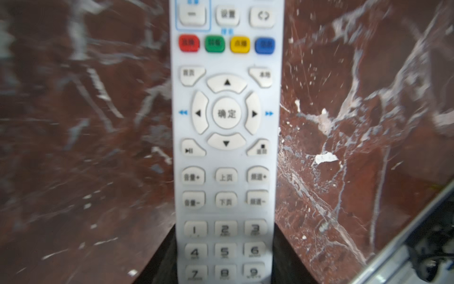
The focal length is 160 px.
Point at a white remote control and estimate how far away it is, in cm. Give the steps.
Position in the image: (226, 34)
Opposite edges: (173, 142), (277, 142)
Apparent size = 277 - 173 = 104 px
Physical size ≈ 4.6 cm
Distance = focal length × physical size / apparent size = 160 × 4.6 / 104 = 7.1 cm
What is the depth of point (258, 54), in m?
0.067
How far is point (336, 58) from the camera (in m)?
0.143
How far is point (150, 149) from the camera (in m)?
0.113
